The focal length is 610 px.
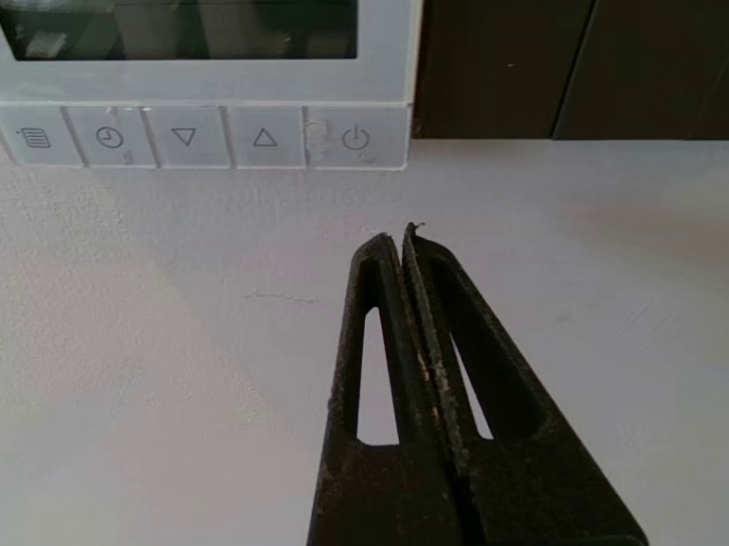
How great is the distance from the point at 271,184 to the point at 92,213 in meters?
0.047

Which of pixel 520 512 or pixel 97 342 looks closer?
pixel 520 512

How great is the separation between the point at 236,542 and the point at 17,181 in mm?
174

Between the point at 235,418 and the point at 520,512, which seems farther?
the point at 235,418

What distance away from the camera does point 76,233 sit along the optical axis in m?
0.153

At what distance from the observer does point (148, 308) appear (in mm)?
170

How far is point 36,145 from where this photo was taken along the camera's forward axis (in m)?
0.121

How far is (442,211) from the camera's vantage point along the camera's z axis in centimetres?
15.1

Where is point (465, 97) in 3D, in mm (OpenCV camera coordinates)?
(20, -34, 122)

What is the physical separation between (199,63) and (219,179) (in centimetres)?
3.8

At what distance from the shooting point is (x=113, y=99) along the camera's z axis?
0.114 metres

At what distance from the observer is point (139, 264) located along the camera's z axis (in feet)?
0.528

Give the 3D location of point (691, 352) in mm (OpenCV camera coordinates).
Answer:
(96, 24, 187)

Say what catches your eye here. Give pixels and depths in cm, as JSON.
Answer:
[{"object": "plain black plate", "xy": [607, 34], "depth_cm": 11.5}, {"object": "buttons", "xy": [199, 138], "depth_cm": 12.1}]

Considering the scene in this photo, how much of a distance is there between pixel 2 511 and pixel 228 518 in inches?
3.58

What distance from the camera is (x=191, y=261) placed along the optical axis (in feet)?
0.524

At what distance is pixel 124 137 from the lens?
0.121m

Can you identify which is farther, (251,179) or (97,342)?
(97,342)
